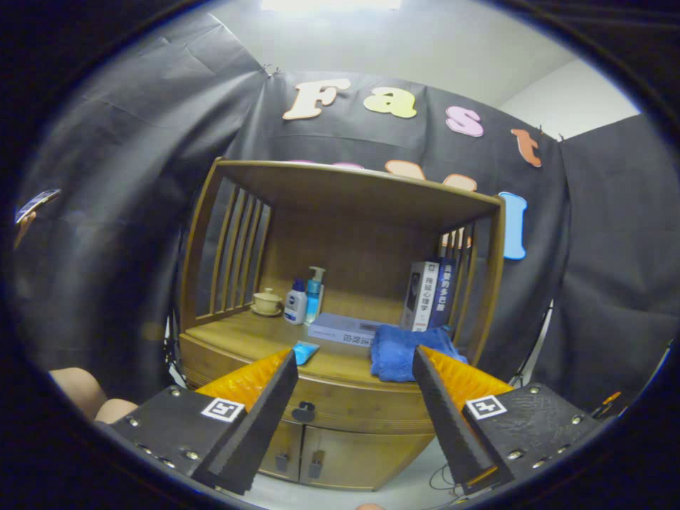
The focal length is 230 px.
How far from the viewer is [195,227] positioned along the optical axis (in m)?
0.374

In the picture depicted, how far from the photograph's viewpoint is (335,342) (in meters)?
0.510

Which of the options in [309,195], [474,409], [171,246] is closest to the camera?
[474,409]

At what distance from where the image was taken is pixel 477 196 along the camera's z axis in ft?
1.141

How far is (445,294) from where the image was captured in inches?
18.91

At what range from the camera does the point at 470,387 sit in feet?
0.260

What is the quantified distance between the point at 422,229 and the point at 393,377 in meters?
0.499

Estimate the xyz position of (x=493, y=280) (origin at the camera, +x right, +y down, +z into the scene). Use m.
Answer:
(0.248, 0.045, 0.316)

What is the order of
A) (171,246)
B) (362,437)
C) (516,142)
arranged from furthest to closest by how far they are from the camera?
(516,142), (171,246), (362,437)

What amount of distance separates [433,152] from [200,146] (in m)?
0.897

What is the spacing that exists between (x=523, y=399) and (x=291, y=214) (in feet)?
2.458

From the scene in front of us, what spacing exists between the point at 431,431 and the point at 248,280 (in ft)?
2.108

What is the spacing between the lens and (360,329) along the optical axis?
0.554 meters

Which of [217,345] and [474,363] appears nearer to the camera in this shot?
[474,363]

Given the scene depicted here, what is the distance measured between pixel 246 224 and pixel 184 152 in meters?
0.425

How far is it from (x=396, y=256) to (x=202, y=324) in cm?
57.0

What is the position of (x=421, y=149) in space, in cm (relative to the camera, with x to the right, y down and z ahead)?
(31.6, -48.9, 80.0)

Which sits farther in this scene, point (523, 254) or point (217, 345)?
point (523, 254)

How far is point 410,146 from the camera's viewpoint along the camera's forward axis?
800 mm

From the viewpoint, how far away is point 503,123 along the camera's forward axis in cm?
82.0

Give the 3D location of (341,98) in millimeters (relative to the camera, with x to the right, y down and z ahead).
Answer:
(-13, -823, 831)

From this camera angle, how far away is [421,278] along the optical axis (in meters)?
0.513
